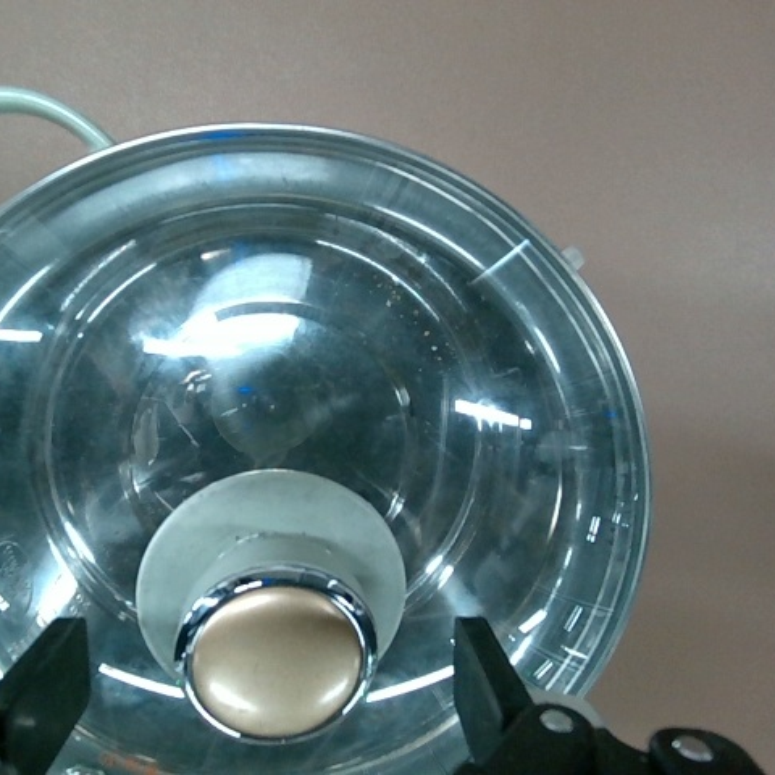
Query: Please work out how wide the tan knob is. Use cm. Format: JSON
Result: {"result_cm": 3.7}
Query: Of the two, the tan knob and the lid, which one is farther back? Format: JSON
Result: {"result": "lid"}
